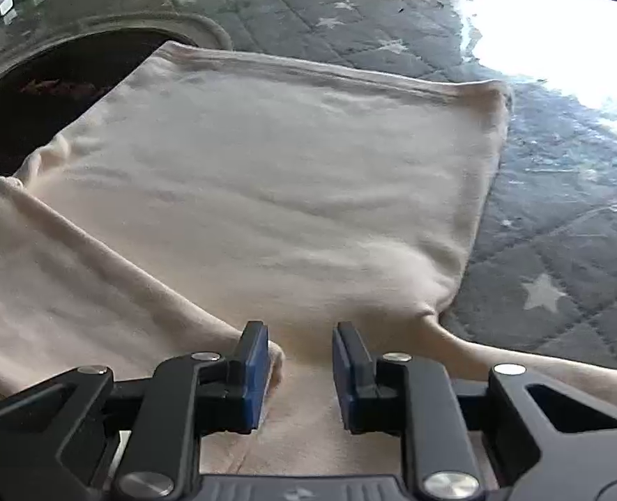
> How far is the spot at (81, 233) located from the dark round inset @ (47, 103)? Give it in inches.
about 8.3 inches
> How far is the spot at (601, 256) located from the spot at (386, 321)? Give it in inches.
about 4.9 inches
> How far is the spot at (116, 101) located from the spot at (373, 323)? Give it in inches.
about 10.4 inches
> How far is the spot at (595, 294) located from the spot at (277, 322)? Give it in inches.
about 5.9 inches
> I want to know how far the dark round inset @ (47, 103) is from the camera. Give it in inches.
about 14.9 inches
